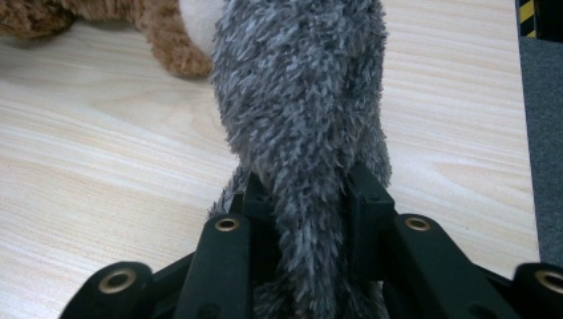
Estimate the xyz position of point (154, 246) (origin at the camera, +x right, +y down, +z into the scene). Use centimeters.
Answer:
(-7.4, 5.1, 16.8)

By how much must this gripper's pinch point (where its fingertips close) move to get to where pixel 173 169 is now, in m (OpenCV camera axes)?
(-0.079, 0.000, 0.075)

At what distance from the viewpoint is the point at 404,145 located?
0.191 metres

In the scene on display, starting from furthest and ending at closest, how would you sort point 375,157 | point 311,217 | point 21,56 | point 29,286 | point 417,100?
point 21,56
point 417,100
point 29,286
point 375,157
point 311,217

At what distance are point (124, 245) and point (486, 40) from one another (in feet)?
0.982

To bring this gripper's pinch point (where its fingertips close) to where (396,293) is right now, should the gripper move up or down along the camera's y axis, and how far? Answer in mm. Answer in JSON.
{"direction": "down", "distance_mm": 24}

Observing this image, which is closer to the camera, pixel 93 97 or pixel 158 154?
pixel 158 154

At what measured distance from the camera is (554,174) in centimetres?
84.3

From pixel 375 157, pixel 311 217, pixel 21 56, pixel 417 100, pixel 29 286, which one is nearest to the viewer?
pixel 311 217

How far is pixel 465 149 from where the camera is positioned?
7.39 inches

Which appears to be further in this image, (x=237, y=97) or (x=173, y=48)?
(x=173, y=48)

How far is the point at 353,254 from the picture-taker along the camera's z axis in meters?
0.077

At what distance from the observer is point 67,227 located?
0.572 feet

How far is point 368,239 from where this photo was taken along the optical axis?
0.248 ft

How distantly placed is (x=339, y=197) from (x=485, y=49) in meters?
0.224

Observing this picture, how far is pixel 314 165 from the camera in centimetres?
7.4

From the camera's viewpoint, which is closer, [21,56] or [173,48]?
[173,48]

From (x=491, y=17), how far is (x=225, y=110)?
0.266 meters

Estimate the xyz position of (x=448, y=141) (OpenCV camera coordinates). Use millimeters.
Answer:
(111, -12, 191)

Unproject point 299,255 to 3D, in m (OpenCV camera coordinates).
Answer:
(0.005, 0.024, 0.073)

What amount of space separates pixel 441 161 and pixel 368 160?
107 millimetres

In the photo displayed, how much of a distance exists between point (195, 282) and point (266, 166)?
0.033m

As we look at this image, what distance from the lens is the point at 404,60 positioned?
22.1 cm

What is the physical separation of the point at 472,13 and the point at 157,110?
0.872ft

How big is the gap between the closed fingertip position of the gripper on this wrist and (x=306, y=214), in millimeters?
40

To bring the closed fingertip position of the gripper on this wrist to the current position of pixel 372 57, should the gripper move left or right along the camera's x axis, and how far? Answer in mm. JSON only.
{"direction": "right", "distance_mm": 19}

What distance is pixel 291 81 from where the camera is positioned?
0.075 meters
